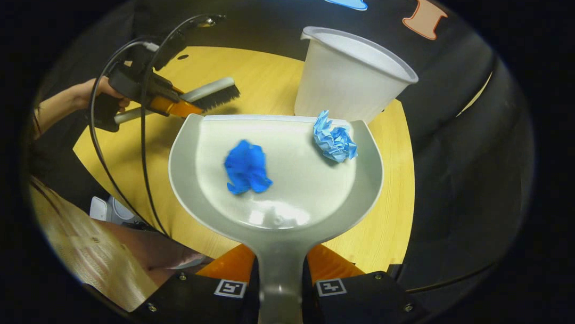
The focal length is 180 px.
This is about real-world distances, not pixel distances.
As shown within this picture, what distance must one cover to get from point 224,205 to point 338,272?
0.115 metres

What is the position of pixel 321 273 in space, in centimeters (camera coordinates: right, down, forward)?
(2.2, 7.5, 8.0)

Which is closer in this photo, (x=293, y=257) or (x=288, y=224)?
(x=293, y=257)

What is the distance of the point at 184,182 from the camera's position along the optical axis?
0.130 metres

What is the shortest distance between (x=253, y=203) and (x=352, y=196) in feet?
0.307

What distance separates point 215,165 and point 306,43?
57.5 centimetres

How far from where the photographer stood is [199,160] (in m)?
0.160

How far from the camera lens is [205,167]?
6.22 inches

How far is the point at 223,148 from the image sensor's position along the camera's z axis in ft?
0.549

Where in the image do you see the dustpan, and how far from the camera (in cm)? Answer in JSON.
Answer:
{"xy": [278, 202], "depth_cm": 15.1}

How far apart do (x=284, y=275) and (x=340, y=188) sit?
0.107 m

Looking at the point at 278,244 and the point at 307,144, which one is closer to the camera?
the point at 278,244

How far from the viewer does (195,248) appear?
0.215 meters

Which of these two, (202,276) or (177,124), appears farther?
(177,124)

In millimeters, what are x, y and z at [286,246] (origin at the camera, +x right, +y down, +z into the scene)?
(0, 70, 111)

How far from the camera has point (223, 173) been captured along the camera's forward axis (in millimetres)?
157

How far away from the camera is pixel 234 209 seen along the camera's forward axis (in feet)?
0.472

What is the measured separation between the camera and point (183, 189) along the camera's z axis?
12.3cm
